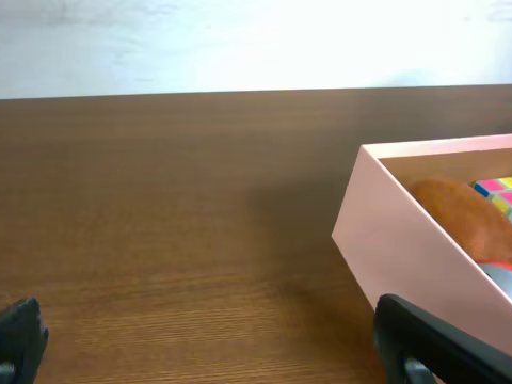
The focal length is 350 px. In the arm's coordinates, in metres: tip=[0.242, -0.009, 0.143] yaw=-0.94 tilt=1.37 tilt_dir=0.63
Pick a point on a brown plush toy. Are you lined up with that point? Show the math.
Brown plush toy: pixel (480, 228)
Where the gripper would land if it went straight down: below the picture
Offset right in the picture ≈ 0.180 m
Offset up in the picture ≈ 0.111 m
Picture right, in the arm's axes = (cos(yaw), sin(yaw)) = (cos(-0.94), sin(-0.94)) = (0.590, -0.808)
Picture up, in the arm's axes = (-sin(yaw), cos(yaw)) = (0.808, 0.590)
Move = offset right × picture right + offset up × picture up = 0.180 × (0.590, -0.808) + 0.111 × (0.808, 0.590) = (0.196, -0.080) m
Target = tip + move = (0.242, -0.009) + (0.196, -0.080) = (0.438, -0.089) m
Distance to move = √(0.196² + (-0.080)²) = 0.212 m
Lined up (within 0.02 m)? 0.212 ≥ 0.02, so no
